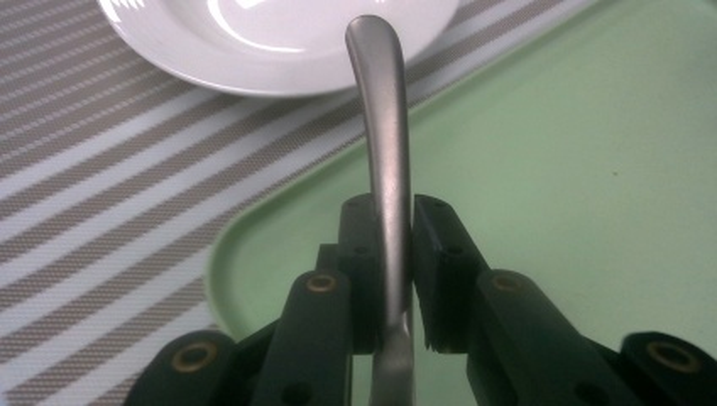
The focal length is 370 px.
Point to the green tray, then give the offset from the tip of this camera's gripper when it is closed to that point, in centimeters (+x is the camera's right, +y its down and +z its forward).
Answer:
(548,127), offset (10.1, -5.2, 10.0)

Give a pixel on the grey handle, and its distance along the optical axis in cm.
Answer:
(381, 110), 10.2 cm

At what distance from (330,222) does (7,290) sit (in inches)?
5.98

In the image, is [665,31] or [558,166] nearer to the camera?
[558,166]

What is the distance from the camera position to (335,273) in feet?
0.238

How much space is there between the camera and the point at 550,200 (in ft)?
0.647

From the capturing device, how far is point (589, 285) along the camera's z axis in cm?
18.3

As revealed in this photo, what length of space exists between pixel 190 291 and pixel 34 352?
0.068 m

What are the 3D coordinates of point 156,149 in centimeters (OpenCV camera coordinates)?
(-10.9, -2.9, 19.7)

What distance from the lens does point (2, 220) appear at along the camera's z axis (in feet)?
0.588

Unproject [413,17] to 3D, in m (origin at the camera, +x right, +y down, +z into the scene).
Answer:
(0.031, -0.105, 0.206)

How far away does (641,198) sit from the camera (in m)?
0.201

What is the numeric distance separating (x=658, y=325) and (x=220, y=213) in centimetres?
22.4

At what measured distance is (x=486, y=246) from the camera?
0.186 m

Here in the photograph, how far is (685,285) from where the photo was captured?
186 mm

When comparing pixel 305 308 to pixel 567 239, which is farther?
pixel 567 239

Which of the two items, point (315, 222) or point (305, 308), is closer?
point (305, 308)

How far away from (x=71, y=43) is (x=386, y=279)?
25.1cm

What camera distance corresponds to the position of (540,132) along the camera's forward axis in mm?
212
